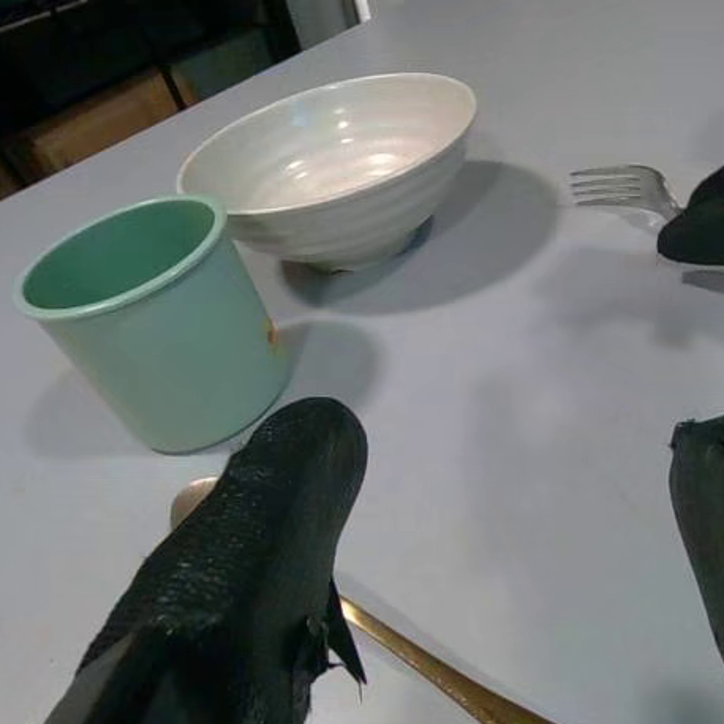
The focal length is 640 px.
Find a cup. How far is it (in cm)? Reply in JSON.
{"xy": [144, 296], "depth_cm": 21.1}
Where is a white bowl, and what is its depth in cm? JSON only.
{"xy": [326, 177], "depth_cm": 38.6}
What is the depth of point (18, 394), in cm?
32.7
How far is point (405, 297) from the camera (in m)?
0.32
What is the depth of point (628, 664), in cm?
17.8
